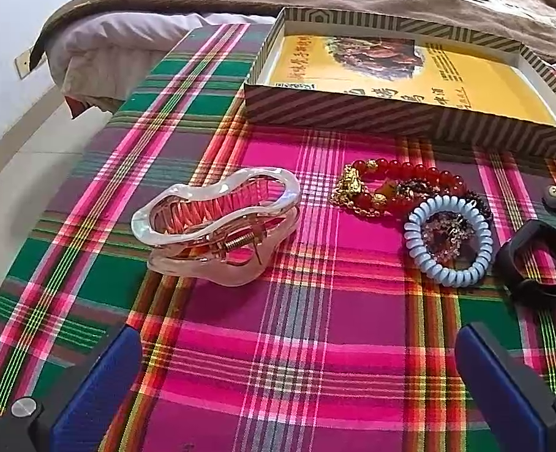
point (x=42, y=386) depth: 15cm.
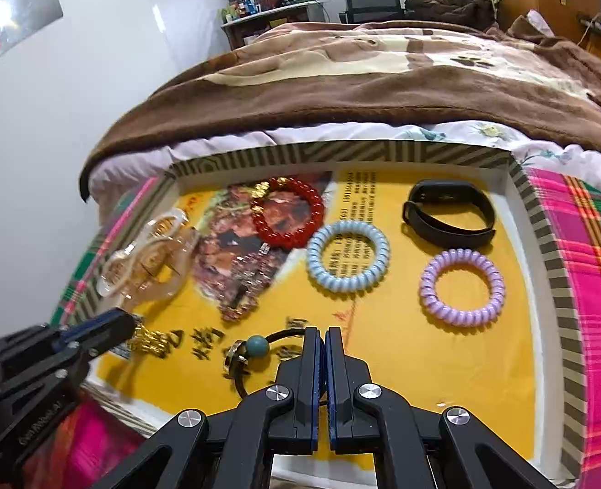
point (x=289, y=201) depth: 23cm.
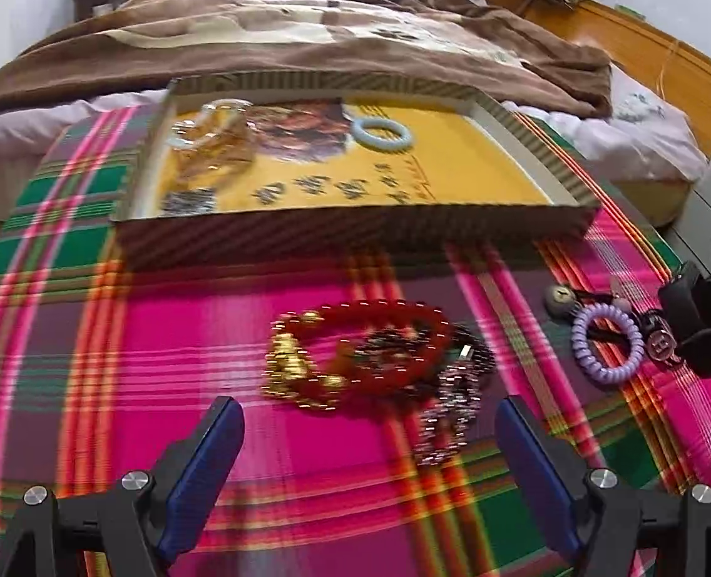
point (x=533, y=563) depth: 11cm.
